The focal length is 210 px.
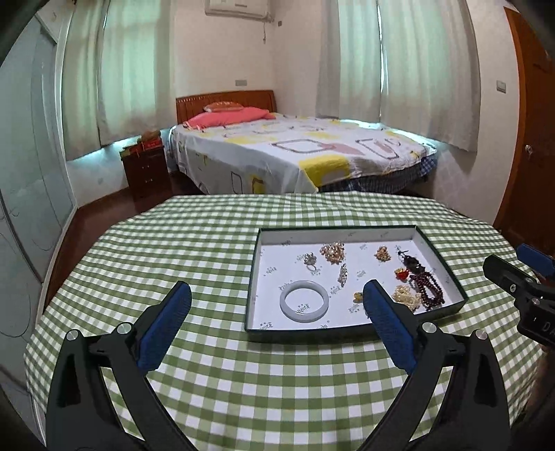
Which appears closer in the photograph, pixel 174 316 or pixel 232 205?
pixel 174 316

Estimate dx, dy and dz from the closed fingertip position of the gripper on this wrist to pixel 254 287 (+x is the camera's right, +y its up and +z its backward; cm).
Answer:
(-3.3, -5.7, -16.9)

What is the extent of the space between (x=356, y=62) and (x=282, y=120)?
95.5cm

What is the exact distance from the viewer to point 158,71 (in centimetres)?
156.5

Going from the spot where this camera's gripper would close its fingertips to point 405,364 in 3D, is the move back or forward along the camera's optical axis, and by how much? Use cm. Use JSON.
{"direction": "back", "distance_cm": 7.2}

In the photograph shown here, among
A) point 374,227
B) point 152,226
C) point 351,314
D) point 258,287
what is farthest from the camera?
point 152,226

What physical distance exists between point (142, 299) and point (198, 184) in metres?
1.321

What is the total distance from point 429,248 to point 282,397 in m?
0.354

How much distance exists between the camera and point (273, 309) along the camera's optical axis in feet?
0.916

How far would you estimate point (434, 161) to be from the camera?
1.214 meters

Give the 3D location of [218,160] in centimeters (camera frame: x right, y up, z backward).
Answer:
(-30.5, 32.4, -104.1)

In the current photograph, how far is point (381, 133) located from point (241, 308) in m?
1.567

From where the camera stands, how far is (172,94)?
1.782m

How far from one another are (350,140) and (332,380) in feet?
3.640

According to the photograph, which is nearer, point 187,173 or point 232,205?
point 232,205

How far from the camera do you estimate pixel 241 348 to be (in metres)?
0.230

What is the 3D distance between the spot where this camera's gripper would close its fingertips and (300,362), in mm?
154

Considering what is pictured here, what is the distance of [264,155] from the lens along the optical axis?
0.740 meters

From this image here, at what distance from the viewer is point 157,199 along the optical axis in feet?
6.019

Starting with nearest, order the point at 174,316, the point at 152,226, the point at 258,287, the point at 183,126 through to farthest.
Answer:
the point at 174,316 < the point at 258,287 < the point at 152,226 < the point at 183,126

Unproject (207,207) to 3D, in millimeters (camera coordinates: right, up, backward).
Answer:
(-184, 41, -535)

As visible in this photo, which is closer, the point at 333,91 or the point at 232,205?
the point at 232,205

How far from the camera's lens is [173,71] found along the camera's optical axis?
1.664 meters

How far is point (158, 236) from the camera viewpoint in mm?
440

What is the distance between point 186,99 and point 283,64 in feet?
4.402

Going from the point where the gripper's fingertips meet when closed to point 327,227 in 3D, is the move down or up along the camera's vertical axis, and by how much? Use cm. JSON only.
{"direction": "up", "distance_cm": 2.7}

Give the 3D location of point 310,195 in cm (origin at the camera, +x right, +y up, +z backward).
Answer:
(9.4, 8.2, -61.1)
